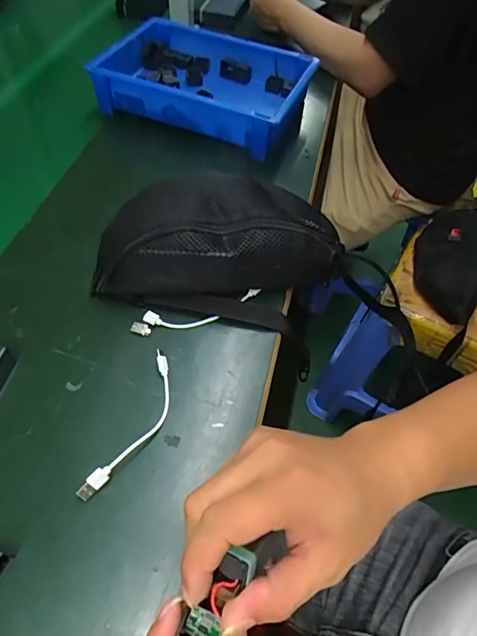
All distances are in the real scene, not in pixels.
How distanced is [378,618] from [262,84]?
74.1 centimetres

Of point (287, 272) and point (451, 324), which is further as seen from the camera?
point (451, 324)

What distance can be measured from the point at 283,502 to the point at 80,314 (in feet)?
1.05

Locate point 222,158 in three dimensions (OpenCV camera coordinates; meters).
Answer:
(-0.024, -0.237, 0.634)

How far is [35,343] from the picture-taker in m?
0.43

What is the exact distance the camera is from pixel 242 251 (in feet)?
1.42

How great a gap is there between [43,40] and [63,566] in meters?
1.62

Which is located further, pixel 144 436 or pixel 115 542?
pixel 144 436

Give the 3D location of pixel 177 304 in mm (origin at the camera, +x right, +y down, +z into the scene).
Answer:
(-66, -14, 459)

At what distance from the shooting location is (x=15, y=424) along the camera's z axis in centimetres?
38.2

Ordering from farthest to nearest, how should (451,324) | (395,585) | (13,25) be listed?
1. (13,25)
2. (451,324)
3. (395,585)

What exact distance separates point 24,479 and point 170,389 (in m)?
0.14

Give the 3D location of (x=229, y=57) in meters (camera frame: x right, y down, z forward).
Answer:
(-0.015, -0.419, 0.687)

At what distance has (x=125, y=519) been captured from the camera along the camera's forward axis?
1.127 ft

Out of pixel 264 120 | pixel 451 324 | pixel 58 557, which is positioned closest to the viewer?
pixel 58 557

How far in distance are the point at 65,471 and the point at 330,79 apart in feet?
2.53

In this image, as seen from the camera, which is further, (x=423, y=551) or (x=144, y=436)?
(x=423, y=551)

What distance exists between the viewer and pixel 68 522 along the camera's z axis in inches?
13.38

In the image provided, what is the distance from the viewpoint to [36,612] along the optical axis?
0.31m

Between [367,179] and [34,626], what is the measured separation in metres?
0.91

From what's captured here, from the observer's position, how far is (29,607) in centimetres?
31.0

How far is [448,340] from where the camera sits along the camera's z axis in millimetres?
811

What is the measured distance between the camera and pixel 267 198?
1.598ft
